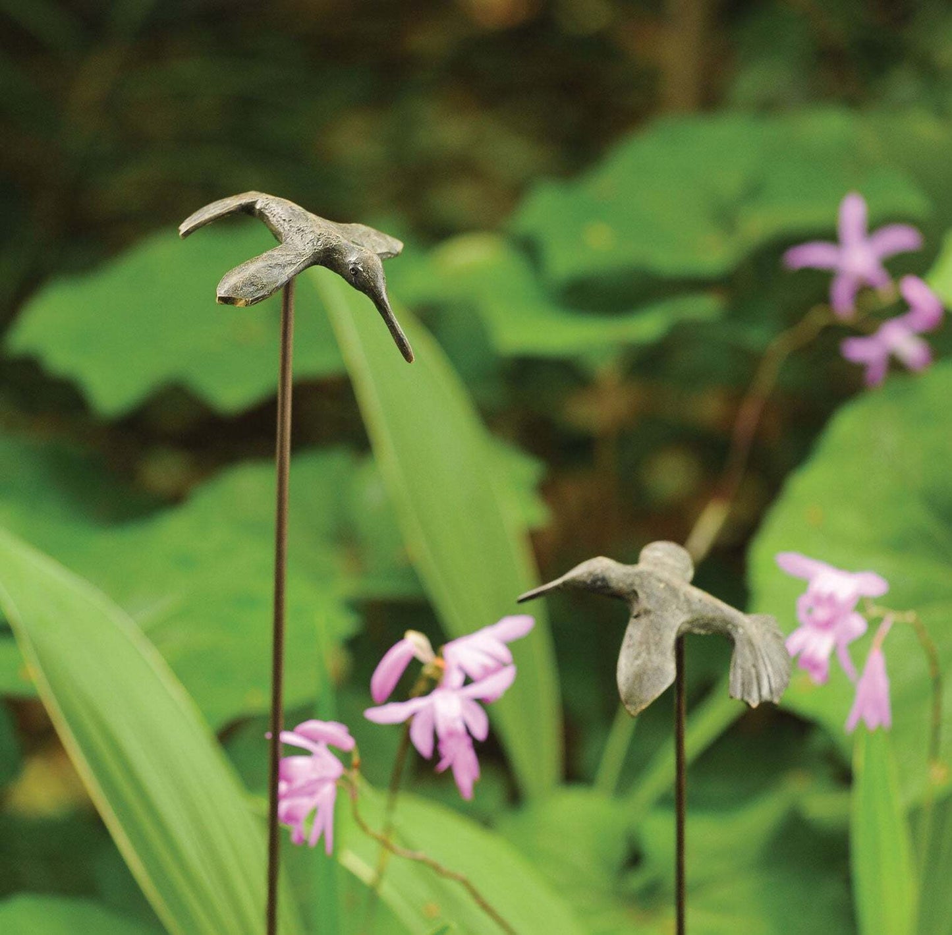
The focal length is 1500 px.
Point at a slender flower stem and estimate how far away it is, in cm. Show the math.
Position in the image: (934, 679)
Edge pixels: (904, 610), (939, 780)
Span in the image = √((939 − 904)² + (780 − 610)²) = 174 px
Real span ≈ 6.3 cm
Distance from the camera = focal length × real span ÷ span in the image = 1500 × 6.3 ÷ 174 = 54.3 cm
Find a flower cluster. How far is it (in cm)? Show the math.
Position in the image: (423, 713)
Edge pixels: (278, 810), (533, 622)
Span in the image = √((533 − 278)² + (810 − 622)²) = 317 px
Real span ≈ 10.6 cm
Distance from the camera = focal length × real span ÷ span in the image = 1500 × 10.6 ÷ 317 = 50.2 cm
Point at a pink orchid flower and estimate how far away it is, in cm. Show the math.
Position in the image: (454, 654)
Edge pixels: (370, 677), (534, 622)
Span in the image = √((534 − 370)² + (677 − 622)²) = 173 px
Real span ≈ 5.8 cm
Distance from the camera = focal length × real span ÷ span in the image = 1500 × 5.8 ÷ 173 = 50.3 cm
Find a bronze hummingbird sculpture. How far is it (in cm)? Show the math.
Position in the image: (673, 620)
Edge pixels: (568, 572), (787, 680)
Span in the image = √((787 − 568)² + (680 − 572)²) = 244 px
Real span ≈ 7.1 cm
Distance from the camera = focal length × real span ÷ span in the image = 1500 × 7.1 ÷ 244 = 43.6 cm
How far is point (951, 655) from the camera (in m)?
0.751
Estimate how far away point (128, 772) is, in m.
0.558
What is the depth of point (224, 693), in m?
0.722
